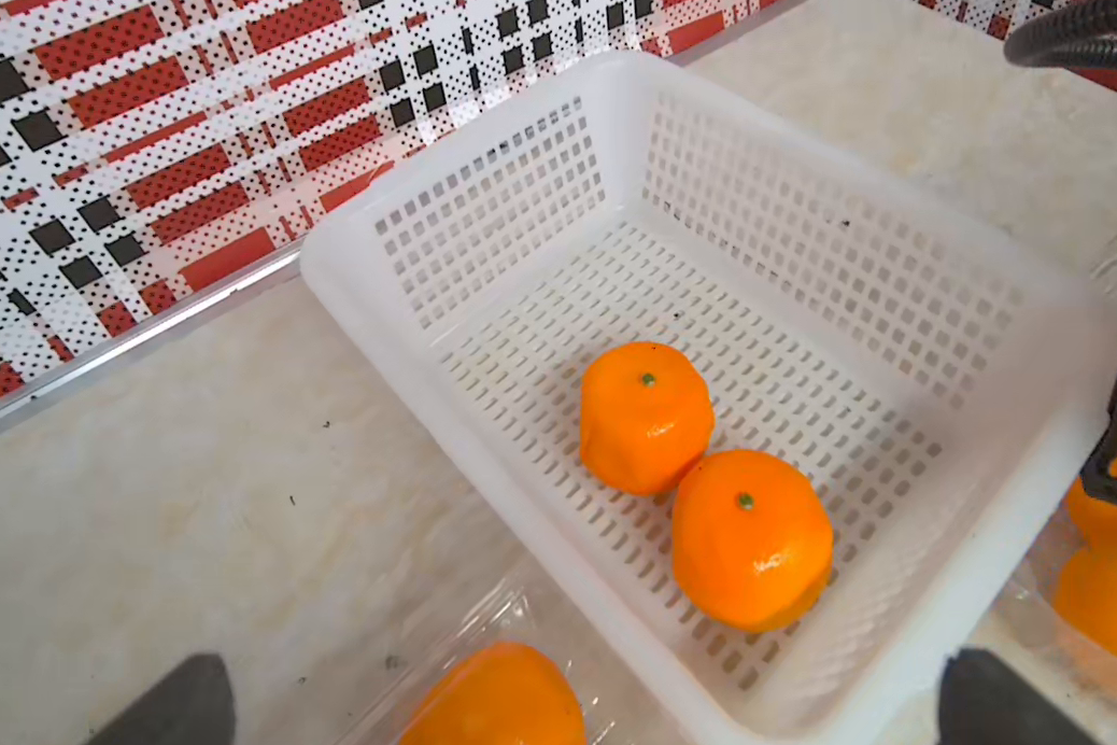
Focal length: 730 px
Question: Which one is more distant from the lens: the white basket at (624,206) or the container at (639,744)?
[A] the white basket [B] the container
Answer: A

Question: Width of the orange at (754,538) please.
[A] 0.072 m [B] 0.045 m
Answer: A

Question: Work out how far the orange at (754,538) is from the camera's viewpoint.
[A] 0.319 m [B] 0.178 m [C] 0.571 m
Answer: A

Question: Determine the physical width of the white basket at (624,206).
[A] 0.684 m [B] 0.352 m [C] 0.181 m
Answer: B

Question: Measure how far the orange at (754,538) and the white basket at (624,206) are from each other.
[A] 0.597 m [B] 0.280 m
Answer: B

